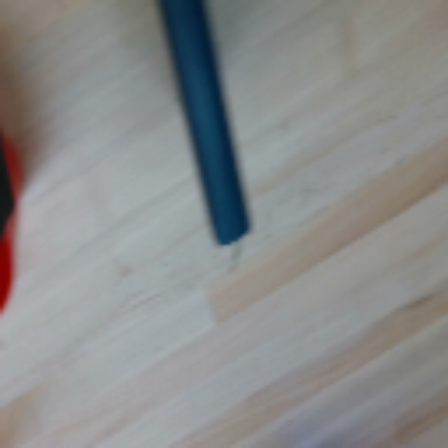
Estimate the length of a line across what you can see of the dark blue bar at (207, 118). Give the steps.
Actual span ≈ 1.5 cm
Edge pixels: (190, 123), (224, 115)
Span in the image = √((224 - 190)² + (123 - 115)²) = 35 px
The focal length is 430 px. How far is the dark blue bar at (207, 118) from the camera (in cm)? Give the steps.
Depth = focal length × actual span / span in the image = 430 × 1.5 / 35 = 18.4 cm
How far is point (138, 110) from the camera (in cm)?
31.7
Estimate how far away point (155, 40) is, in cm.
30.4
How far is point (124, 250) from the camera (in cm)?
35.0
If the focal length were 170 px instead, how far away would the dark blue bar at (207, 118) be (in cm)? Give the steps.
Depth = focal length × actual span / span in the image = 170 × 1.5 / 35 = 7.3 cm
